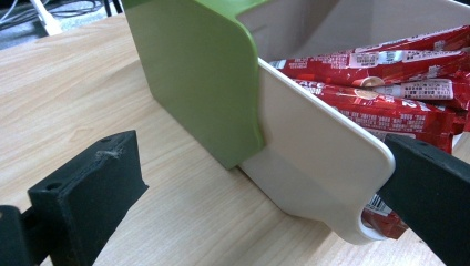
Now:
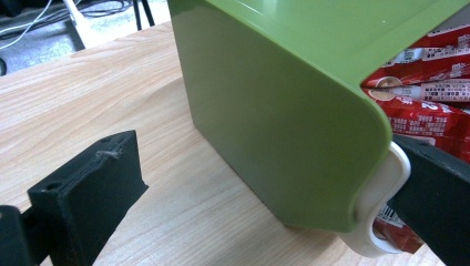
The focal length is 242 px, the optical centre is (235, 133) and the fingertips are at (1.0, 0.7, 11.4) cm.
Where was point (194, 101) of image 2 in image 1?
[152, 78]
